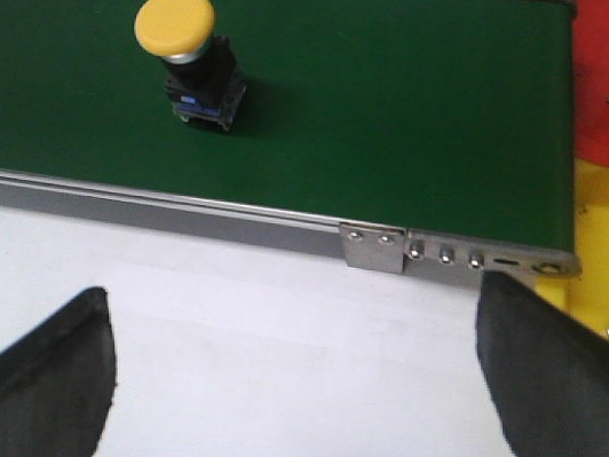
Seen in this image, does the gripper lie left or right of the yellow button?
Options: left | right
right
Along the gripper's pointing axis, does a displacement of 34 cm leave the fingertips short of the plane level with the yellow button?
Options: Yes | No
No
